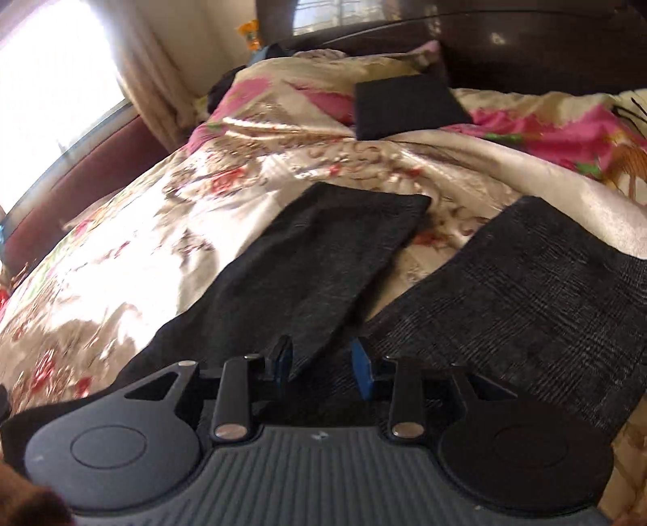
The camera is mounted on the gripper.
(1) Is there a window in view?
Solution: Yes, at the upper left
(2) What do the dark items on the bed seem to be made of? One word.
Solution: Fabric
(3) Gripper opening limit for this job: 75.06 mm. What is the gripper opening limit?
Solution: 75.06 mm
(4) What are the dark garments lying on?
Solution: A floral bedspread
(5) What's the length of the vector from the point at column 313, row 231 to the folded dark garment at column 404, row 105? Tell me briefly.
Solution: Close to 28.1 centimetres.
